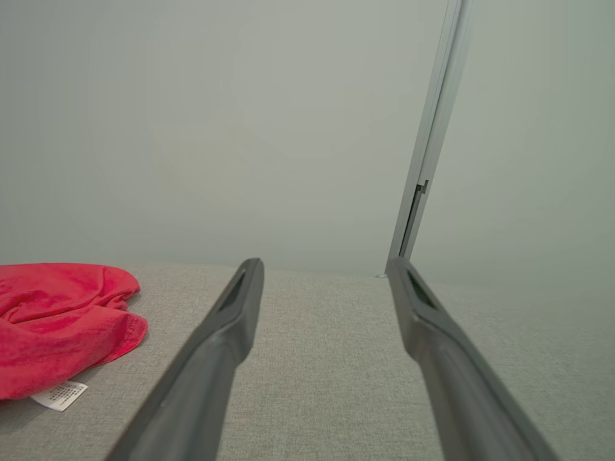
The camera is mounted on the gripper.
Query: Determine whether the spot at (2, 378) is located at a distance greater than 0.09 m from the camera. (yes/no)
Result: yes
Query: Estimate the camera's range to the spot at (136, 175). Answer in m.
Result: I'd estimate 0.686 m.
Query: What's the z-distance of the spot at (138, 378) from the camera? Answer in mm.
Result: 274 mm or so.
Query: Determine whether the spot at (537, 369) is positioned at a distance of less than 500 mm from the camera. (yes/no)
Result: yes
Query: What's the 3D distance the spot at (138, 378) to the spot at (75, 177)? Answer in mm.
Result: Close to 573 mm.
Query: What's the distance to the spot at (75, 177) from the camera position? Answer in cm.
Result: About 67.5 cm.
